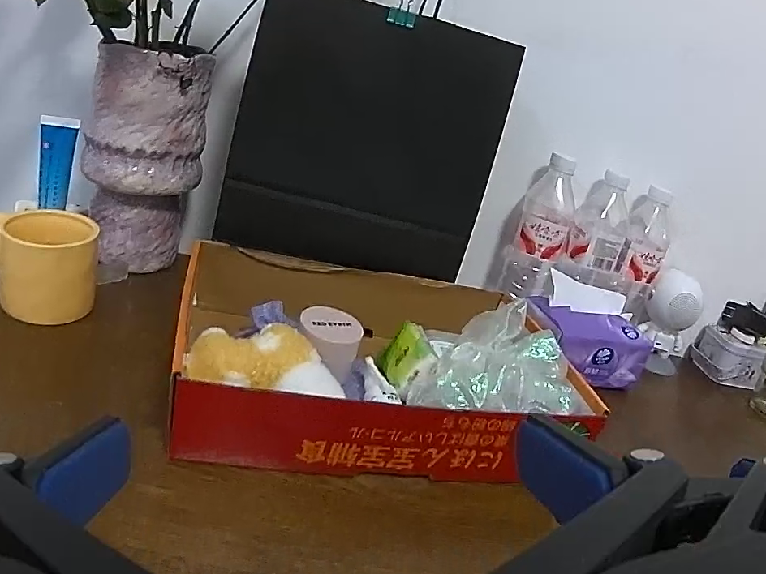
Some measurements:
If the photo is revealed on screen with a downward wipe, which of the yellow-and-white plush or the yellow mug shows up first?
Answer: the yellow mug
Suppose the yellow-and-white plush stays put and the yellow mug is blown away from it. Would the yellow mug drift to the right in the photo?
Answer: no
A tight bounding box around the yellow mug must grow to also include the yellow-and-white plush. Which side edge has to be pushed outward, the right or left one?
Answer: right
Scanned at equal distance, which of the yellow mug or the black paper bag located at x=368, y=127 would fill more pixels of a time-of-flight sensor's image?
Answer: the black paper bag
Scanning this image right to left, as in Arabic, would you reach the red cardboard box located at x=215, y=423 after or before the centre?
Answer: after
